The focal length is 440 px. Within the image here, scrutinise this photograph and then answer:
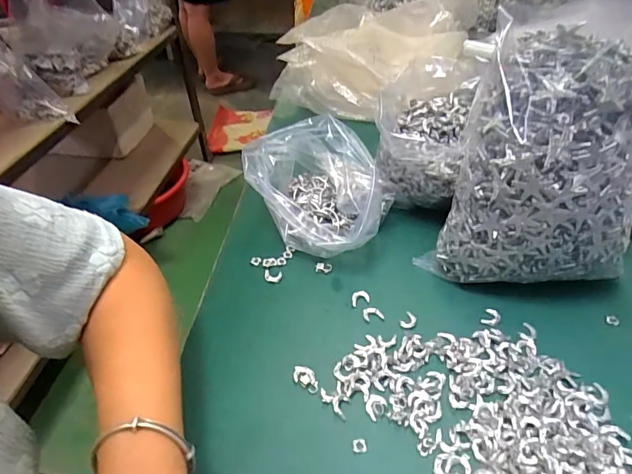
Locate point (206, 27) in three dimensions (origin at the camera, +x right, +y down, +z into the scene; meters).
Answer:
(-0.584, -1.120, 2.339)

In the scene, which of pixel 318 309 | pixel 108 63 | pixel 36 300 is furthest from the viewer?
pixel 108 63

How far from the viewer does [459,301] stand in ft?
1.386

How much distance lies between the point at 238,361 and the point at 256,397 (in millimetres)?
36

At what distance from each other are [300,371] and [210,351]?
3.17 inches

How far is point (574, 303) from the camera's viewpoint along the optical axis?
16.46 inches

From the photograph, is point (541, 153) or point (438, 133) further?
point (438, 133)

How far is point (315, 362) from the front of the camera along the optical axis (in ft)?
1.216

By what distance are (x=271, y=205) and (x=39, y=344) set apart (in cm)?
24.7

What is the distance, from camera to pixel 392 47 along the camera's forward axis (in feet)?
2.544

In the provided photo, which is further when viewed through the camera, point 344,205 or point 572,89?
point 344,205

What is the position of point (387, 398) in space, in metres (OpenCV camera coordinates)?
(0.056, 0.128, 0.346)

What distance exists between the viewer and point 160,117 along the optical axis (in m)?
1.800

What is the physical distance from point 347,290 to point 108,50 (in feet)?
3.708

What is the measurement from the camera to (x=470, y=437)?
0.321 metres

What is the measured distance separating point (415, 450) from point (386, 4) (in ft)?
3.115

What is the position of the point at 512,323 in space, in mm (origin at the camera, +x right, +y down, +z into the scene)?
(181, 79, 403)

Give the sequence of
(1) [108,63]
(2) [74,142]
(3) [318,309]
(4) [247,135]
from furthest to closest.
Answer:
(4) [247,135] > (2) [74,142] > (1) [108,63] > (3) [318,309]

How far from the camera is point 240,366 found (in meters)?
0.368

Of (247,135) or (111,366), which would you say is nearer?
(111,366)

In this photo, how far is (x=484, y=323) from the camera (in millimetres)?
402

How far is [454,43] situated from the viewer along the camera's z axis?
756 mm

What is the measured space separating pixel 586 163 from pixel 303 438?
0.971 feet
